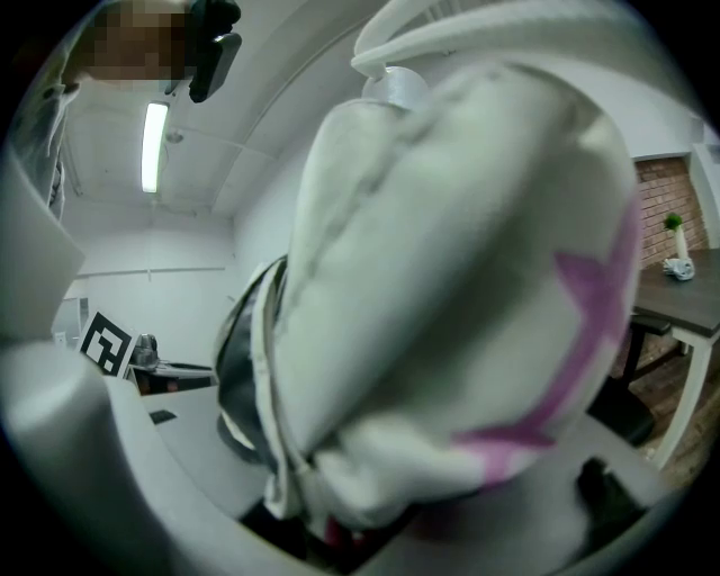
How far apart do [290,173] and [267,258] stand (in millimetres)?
1080

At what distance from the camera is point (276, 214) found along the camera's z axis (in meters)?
1.855

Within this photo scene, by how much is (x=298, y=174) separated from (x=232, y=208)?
2.012 meters

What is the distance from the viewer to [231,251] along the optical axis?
273.4cm

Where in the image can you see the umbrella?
(450, 281)

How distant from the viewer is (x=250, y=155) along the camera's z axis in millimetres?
1720

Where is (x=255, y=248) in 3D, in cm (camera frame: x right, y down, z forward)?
(-154.7, -58.3, 221.5)

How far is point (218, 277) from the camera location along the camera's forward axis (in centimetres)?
249.4

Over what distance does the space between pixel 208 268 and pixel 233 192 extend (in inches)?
53.69

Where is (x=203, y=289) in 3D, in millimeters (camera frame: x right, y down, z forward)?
(-2680, 29, 2253)

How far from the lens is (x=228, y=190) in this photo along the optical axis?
2.138m

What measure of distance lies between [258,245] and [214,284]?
1.247 meters

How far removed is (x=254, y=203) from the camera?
2209mm

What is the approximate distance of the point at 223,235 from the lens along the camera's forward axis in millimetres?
2638

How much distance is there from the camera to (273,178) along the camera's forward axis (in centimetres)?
187.9
